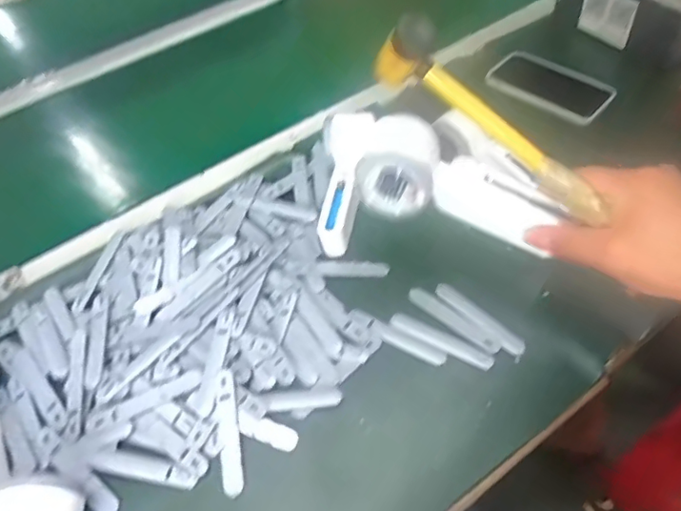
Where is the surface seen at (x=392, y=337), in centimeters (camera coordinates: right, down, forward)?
(4.6, 7.2, 47.6)

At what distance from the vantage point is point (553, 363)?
44.8 cm

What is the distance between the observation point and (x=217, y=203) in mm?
590

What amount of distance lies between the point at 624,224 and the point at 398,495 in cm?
24.4

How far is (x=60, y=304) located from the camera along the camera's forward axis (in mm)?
535

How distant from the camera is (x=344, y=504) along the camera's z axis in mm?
395

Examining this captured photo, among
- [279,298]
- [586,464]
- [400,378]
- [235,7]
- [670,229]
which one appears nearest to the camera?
[670,229]

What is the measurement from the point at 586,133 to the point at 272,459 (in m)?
0.54

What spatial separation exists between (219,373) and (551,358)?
0.28 m

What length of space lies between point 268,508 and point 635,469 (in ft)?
2.89

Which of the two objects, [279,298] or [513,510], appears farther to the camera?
[513,510]

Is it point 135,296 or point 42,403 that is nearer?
point 42,403

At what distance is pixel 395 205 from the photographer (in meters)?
0.40

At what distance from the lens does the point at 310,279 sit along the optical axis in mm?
515

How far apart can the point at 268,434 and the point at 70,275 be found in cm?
27.2

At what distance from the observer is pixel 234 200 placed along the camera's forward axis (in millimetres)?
587

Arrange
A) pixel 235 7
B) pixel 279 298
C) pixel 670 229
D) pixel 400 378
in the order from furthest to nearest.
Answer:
1. pixel 235 7
2. pixel 279 298
3. pixel 400 378
4. pixel 670 229

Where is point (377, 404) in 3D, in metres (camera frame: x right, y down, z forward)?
(0.030, 0.121, 0.441)

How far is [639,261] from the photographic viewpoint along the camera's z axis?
0.34 m

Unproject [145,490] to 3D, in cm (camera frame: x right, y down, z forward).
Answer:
(-14.7, 17.8, 42.2)

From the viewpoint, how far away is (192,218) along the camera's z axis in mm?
580

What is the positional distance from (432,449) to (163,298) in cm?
27.4

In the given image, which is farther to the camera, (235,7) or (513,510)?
(513,510)
